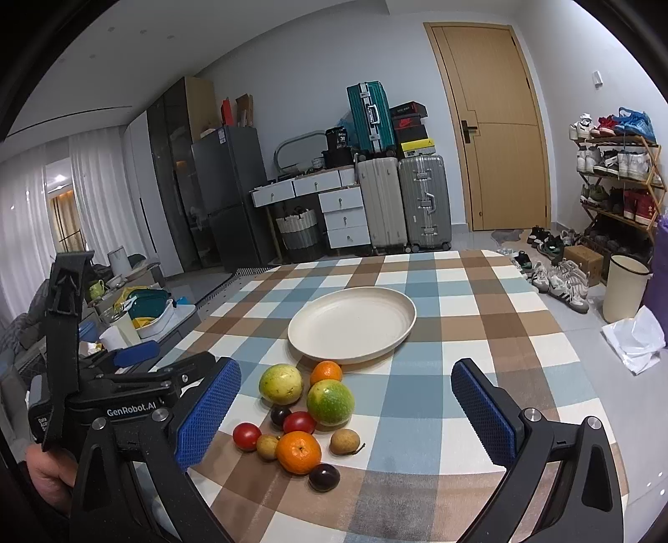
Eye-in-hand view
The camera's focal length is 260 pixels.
1. Give me the depth of the surface at (297, 136). (in inches) Tell me briefly.
Around 84.8 inches.
2. Give me the range from the camera to the surface at (380, 452). (in inches) Tell me briefly.
I'd estimate 8.0 inches.
3. Quick one: depth of the surface at (317, 229)? (in inches) Tell me briefly.
I'd estimate 86.4 inches.
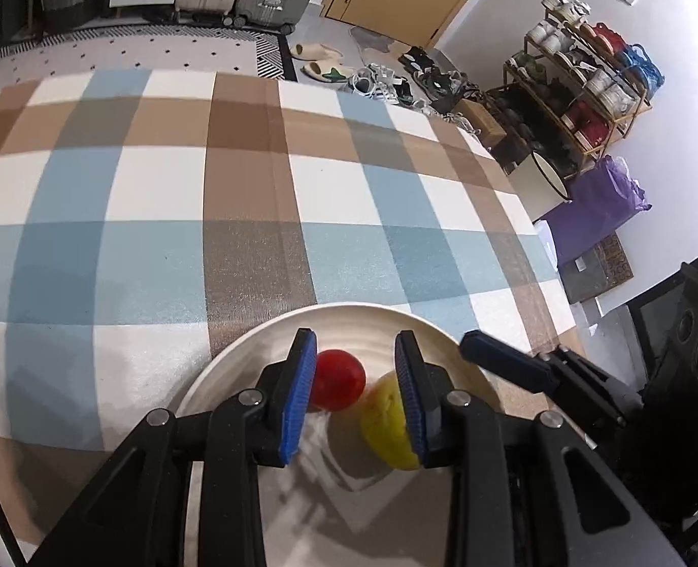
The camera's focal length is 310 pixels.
4. Give me the depth of the surface at (174, 408). (in inches) Tell me briefly.
Around 5.0 inches.
5. Give me the range from the camera to the surface at (217, 10). (in inches) Tell me briefly.
I'd estimate 36.3 inches.
6. Quick one: depth of the surface at (159, 304)? (in inches) Tell me briefly.
I'd estimate 5.6 inches.
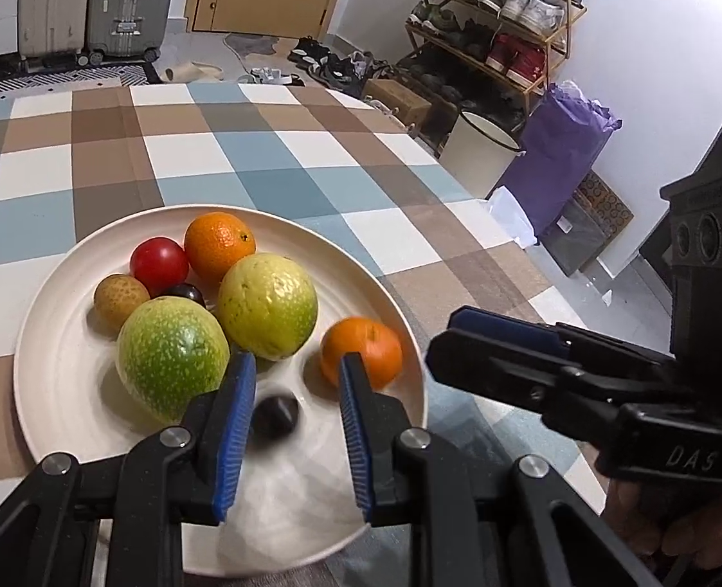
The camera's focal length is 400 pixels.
7. Give me the depth of the surface at (22, 76). (in inches) Tell me briefly.
Around 36.2 inches.
8. Give me the range from the camera to the surface at (631, 164). (in inches) Tell me briefly.
I'd estimate 45.9 inches.
9. Quick one: depth of the surface at (551, 169)? (in inches) Tell me briefly.
I'd estimate 47.2 inches.
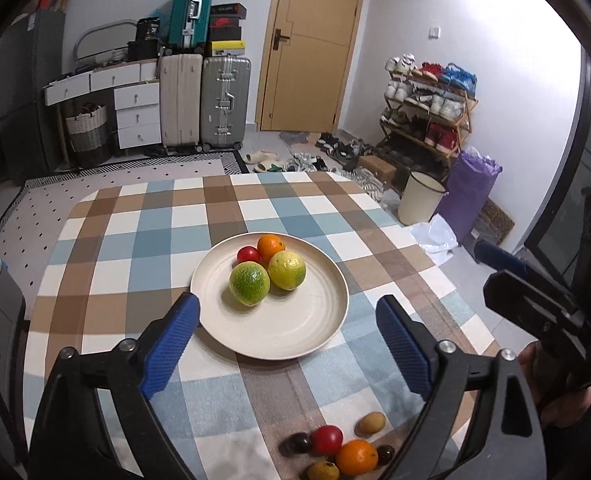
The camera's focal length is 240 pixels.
10. Give me the depth of the surface at (266, 408). (in inches) Tell me briefly.
Around 7.9 inches.
11. Give me the range from the camera to the surface at (334, 68). (in inches) Tell me briefly.
I'd estimate 78.5 inches.
12. Quick one: depth of the surface at (375, 50)? (in inches) Tell me briefly.
I'd estimate 67.4 inches.
